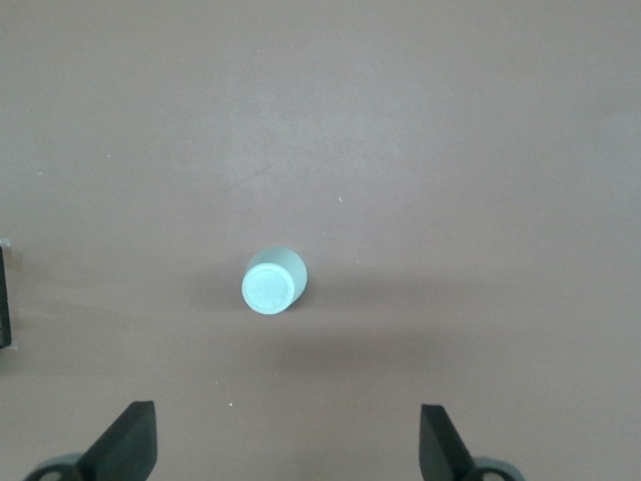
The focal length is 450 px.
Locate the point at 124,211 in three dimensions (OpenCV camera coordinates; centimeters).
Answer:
(-24.2, -3.6, 55.4)

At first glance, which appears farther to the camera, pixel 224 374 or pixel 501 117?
pixel 224 374

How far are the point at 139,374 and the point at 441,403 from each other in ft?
1.282

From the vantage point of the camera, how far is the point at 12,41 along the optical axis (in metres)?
0.537

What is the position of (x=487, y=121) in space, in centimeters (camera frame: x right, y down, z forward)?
(19.9, -14.2, 53.6)

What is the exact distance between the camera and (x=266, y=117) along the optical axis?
0.540m

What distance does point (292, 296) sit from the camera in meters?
0.481

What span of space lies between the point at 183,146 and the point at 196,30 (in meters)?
0.136

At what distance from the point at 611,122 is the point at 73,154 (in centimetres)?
65.1

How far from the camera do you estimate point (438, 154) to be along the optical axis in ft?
1.774

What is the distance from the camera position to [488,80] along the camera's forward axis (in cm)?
53.1

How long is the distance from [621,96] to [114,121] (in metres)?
0.608

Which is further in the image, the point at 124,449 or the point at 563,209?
the point at 563,209

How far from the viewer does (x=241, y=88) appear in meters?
0.538

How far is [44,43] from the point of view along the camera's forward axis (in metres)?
0.537

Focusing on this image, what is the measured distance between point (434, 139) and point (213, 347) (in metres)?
0.375

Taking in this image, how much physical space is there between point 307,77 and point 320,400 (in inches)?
15.81

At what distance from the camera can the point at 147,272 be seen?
1.842 feet

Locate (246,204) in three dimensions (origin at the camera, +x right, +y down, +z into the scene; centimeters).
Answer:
(-9.1, -4.4, 55.1)

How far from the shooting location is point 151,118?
0.543 m
